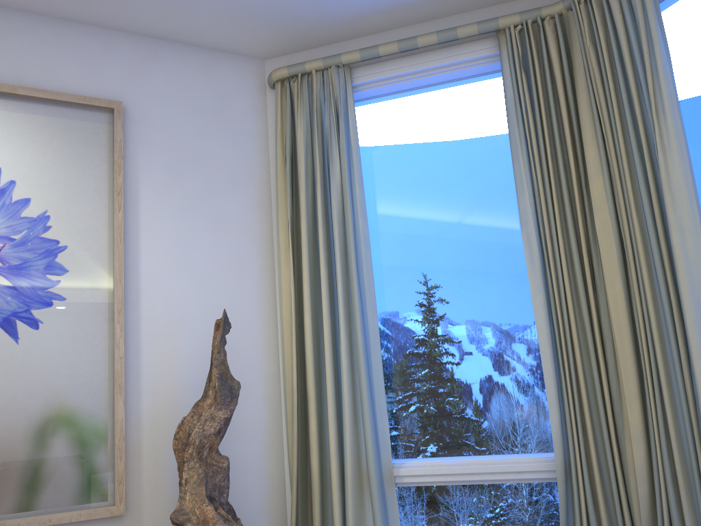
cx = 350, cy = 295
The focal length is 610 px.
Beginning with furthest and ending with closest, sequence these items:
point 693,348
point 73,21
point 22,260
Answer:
point 73,21 > point 22,260 > point 693,348

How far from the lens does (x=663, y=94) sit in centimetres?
184

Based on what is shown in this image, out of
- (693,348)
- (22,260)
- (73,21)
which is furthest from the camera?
(73,21)

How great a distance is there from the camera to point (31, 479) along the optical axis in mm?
1907

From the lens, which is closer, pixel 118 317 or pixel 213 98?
pixel 118 317

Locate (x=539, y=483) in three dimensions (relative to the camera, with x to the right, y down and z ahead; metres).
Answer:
(0.64, 0.63, 2.05)

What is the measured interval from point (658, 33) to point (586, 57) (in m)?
0.26

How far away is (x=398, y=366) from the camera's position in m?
2.30

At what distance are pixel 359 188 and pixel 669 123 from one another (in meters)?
1.06

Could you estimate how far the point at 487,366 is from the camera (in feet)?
7.25

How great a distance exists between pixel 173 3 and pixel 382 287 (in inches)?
50.7

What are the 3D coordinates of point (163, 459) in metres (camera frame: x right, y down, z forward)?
(-0.65, 0.57, 2.10)

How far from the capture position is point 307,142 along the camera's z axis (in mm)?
2392

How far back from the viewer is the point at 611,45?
199 cm

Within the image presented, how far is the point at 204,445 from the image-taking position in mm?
1951

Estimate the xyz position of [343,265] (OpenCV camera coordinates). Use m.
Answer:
(-0.02, -0.11, 2.27)

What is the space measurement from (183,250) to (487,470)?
1356 millimetres

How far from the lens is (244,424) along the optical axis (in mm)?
2254

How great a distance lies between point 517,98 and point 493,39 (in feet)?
0.92

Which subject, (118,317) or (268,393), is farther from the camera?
(268,393)

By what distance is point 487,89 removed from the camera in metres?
2.36

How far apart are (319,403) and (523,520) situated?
807 mm

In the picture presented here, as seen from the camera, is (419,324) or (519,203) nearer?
(519,203)
